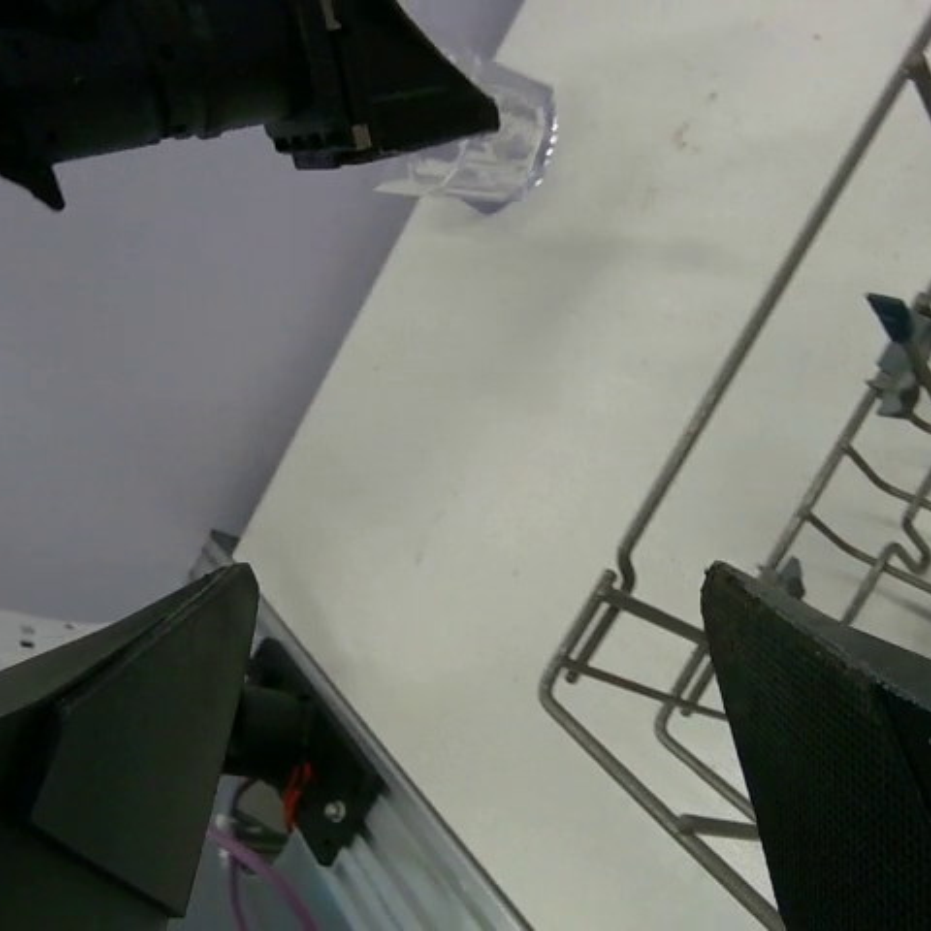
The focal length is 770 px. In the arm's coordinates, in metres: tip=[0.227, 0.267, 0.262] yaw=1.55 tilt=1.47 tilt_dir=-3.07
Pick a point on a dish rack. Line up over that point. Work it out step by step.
Dish rack: at (906, 392)
Where the gripper would land: (904, 760)
Error right in the picture ≈ 0.057 m
Error up in the picture ≈ 0.109 m
Picture right, in the arm's axes = (cos(yaw), sin(yaw)) = (cos(1.55), sin(1.55)) = (0.021, 1.000)
Picture up, in the arm's axes = (-sin(yaw), cos(yaw)) = (-1.000, 0.021)
Move = error right × picture right + error up × picture up = 0.057 × (0.021, 1.000) + 0.109 × (-1.000, 0.021) = (-0.108, 0.059) m
Target = tip + move = (0.227, 0.267) + (-0.108, 0.059) = (0.119, 0.326) m
Distance to move = √((-0.108)² + 0.059²) = 0.123 m
Lined up to begin with (within 0.02 m)? 0.123 ≥ 0.02, so no
